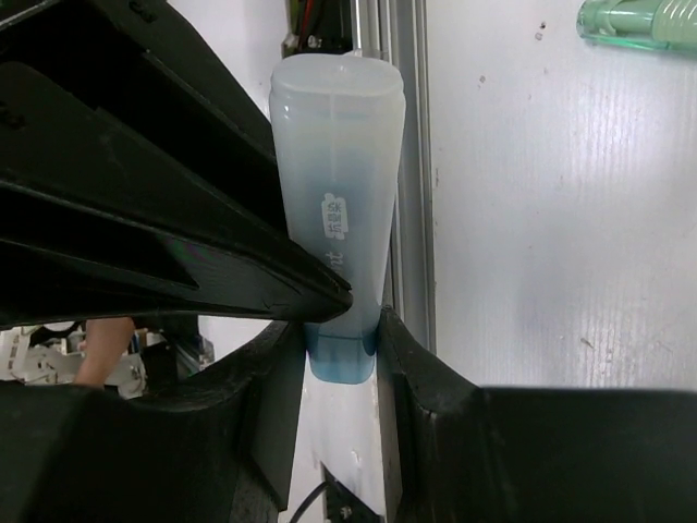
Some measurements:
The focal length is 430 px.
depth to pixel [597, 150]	20.6 cm
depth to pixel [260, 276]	9.3 cm
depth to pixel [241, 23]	53.0 cm
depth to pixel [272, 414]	8.6 cm
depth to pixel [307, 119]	8.0 cm
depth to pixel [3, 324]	10.1 cm
